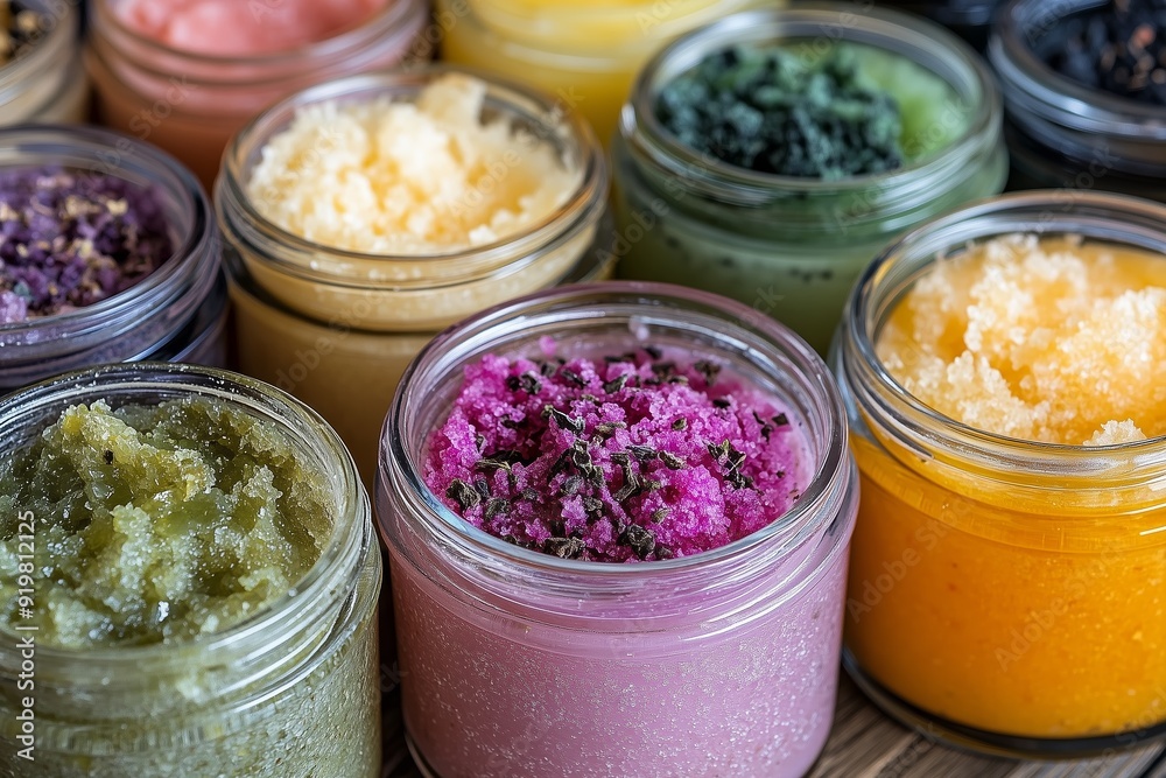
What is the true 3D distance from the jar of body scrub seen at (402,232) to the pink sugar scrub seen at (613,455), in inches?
2.7 in
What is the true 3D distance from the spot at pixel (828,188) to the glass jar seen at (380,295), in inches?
3.1 in
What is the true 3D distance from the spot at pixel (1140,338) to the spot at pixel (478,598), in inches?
4.5 in
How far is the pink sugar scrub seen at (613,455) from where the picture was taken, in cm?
28.6 cm
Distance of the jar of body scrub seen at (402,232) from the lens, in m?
0.330 m
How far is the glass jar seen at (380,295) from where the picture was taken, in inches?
12.6 in
